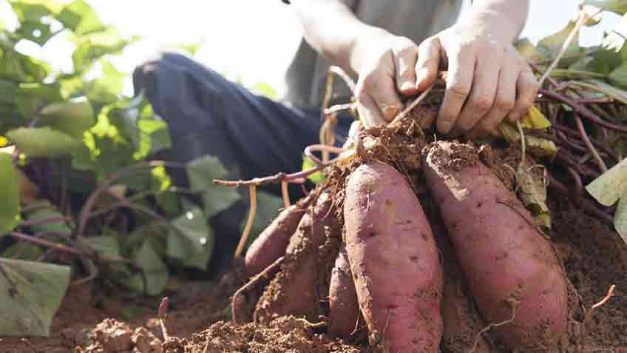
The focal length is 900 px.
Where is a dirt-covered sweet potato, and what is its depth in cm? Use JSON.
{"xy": [498, 249], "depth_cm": 73.1}
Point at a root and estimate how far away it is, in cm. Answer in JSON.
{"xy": [248, 223], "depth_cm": 91.6}
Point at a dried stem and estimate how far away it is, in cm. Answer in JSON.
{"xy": [276, 177], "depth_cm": 82.5}
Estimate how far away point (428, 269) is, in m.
0.726
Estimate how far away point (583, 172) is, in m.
0.852
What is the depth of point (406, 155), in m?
0.791
